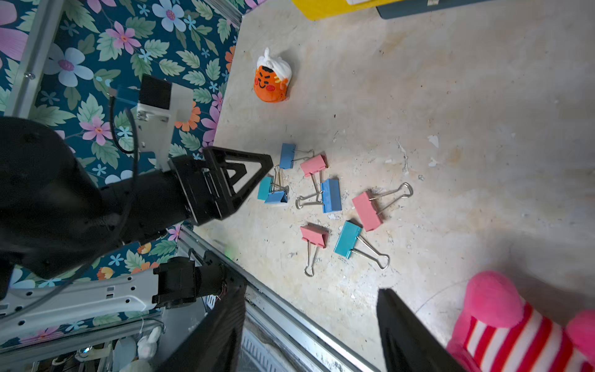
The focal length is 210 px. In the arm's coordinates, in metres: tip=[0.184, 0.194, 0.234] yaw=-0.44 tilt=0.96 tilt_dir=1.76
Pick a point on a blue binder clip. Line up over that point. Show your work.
Blue binder clip: at (288, 148)
Going straight down, the gripper lands at: (422, 263)
Error right in the image: about -0.232 m
Error up in the image: about 0.205 m
Image right, in the arm's axes = (cos(yaw), sin(yaw)) = (cos(-0.44), sin(-0.44)) = (0.905, -0.426)
Image up, in the arm's axes = (-sin(yaw), cos(yaw)) = (0.426, 0.905)
Move = error right * image right + error up * image up = -0.232 * (0.905, -0.426) + 0.205 * (0.426, 0.905) = (-0.123, 0.284) m
Goal = tip + move = (0.184, 0.194) + (-0.123, 0.284) = (0.061, 0.478) m
Length of the move = sqrt((-0.123)^2 + 0.284^2) = 0.309 m
Lined up before moving (within 0.02 m)? 0.309 >= 0.02, so no
